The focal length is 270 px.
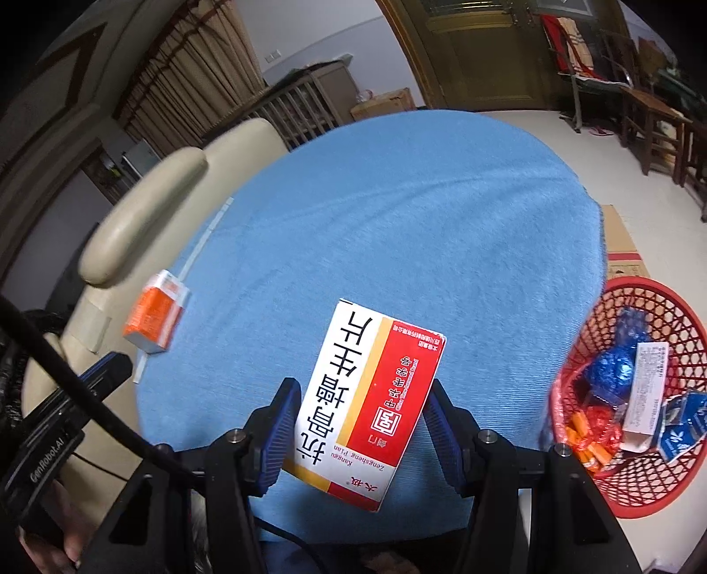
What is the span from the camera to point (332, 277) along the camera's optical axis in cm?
29.1

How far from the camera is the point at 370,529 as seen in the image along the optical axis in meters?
0.139

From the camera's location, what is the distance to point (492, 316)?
186 mm

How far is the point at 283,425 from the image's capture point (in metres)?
0.087

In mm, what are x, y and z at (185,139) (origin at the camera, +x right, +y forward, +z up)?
(-2413, 2668, 2396)

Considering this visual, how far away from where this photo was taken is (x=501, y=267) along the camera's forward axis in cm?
20.5

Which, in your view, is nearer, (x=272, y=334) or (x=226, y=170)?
(x=272, y=334)

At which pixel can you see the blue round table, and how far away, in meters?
(420, 212), 0.290 meters

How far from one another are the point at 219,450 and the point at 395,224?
283 mm

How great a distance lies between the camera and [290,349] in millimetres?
258

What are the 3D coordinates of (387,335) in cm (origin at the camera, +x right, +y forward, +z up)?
(1.2, 10.6, -1.0)

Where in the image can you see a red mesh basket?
(641, 292)

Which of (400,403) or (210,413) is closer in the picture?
(400,403)

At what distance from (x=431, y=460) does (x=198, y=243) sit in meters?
0.695

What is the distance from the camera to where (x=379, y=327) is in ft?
0.357

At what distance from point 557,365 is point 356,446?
14.5 centimetres

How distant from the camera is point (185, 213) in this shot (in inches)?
25.69

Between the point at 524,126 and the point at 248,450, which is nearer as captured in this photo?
the point at 248,450

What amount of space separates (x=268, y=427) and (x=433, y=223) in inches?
10.11
